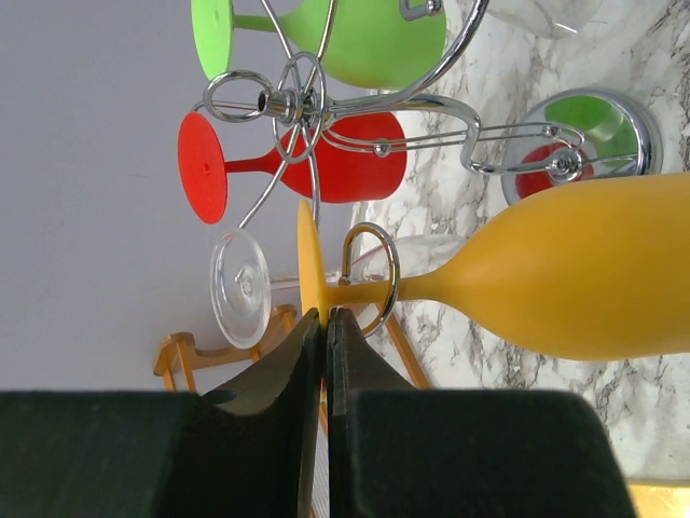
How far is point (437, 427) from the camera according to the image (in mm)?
32

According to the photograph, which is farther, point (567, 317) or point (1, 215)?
point (1, 215)

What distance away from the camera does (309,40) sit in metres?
0.29

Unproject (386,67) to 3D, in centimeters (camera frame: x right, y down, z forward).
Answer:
(2.7, -14.4, 30.8)

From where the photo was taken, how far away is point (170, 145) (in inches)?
20.48

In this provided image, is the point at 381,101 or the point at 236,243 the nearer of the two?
the point at 381,101

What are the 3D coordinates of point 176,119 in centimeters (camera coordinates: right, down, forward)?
(-21.2, -17.8, 51.5)

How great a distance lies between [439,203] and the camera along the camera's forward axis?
1.835ft

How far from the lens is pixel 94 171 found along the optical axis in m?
0.48

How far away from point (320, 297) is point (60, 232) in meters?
0.47

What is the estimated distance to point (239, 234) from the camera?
0.787ft

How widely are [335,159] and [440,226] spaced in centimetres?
26.5

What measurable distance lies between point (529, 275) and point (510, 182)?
34.0 centimetres

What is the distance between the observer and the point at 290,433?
70 millimetres

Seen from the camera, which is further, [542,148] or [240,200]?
[240,200]

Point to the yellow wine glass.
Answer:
(582, 270)

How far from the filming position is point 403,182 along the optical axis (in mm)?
608

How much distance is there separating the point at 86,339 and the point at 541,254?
1.833ft
